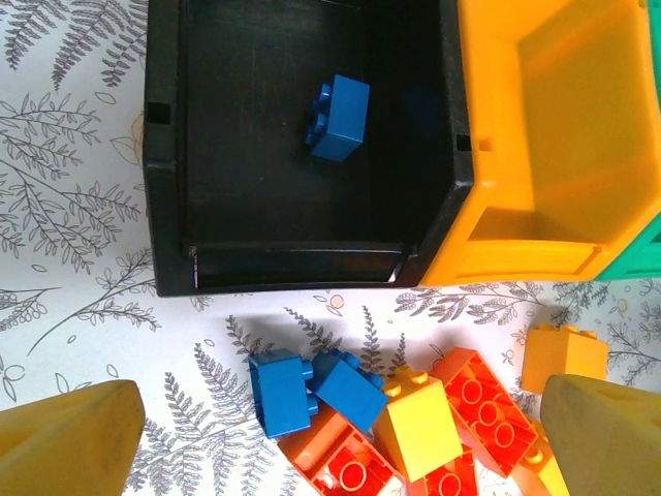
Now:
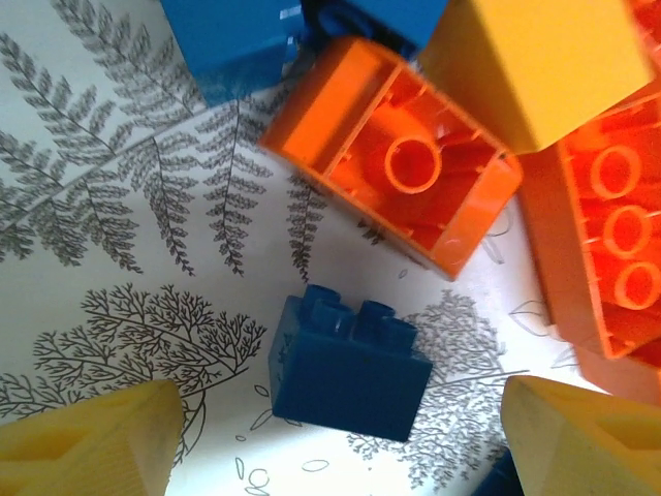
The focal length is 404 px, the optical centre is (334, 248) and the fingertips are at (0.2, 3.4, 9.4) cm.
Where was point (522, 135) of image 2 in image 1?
[404, 472]
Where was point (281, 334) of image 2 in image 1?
out of view
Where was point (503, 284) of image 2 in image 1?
out of view
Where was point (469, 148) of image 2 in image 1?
[381, 468]
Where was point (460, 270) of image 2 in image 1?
out of view
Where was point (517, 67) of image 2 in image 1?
[404, 444]
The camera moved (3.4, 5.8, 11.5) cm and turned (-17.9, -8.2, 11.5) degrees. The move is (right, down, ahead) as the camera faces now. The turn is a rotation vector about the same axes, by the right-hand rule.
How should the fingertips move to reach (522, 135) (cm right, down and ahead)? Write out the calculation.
In image 1: (404, 472)
Lens distortion: small
Without the rotation = (404, 472) rotated by (17.9, 8.2, -11.5) degrees = (484, 311)
Parallax in y = 311 − 135 = 176 px
Pixels from centre = 311 − 248 = 63 px
Depth = (focal length × move down − pixels from centre × move ahead) ÷ parallax = (404 × 5.8 − 63 × 11.5) ÷ 176 = (2343.2 − 724.5) ÷ 176 = 1618.7 ÷ 176 = 9.2 cm
Right of the camera = (x − centre x) × depth ÷ focal length = (522 − 334) × 9.2 ÷ 404 = 4.3 cm
Down from the camera = (y − centre y) × depth ÷ focal length = (135 − 248) × 9.2 ÷ 404 = -2.6 cm
From the fingertips = (right, down, depth) − fingertips = (4.3, -2.6, 9.2) − (0.2, 3.4, 9.4) = (4.1, -6.0, -0.2) cm
Would closing now pinch that exact spot? no
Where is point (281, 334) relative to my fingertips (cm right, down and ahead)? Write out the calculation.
In image 1: out of view, so can't triangulate
Estimated depth ≈ 10.1 cm
Right of the camera = (x − centre x) × depth ÷ focal length = (281 − 334) × 10.1 ÷ 404 = -1.3 cm
Down from the camera = (y − centre y) × depth ÷ focal length = (334 − 248) × 10.1 ÷ 404 = 2.1 cm
From the fingertips = (right, down, depth) − fingertips = (-1.3, 2.1, 10.1) − (0.2, 3.4, 9.4) = (-1.5, -1.3, 0.7) cm
Would closing now pinch that exact spot? maybe
